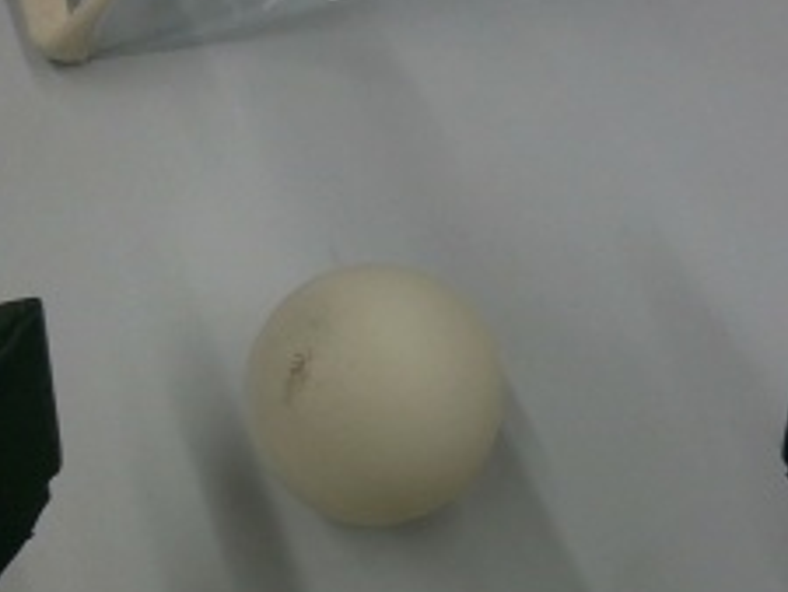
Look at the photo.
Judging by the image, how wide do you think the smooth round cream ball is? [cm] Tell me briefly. Roughly 3.6 cm.
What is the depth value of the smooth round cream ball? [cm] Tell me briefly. About 10.0 cm from the camera.
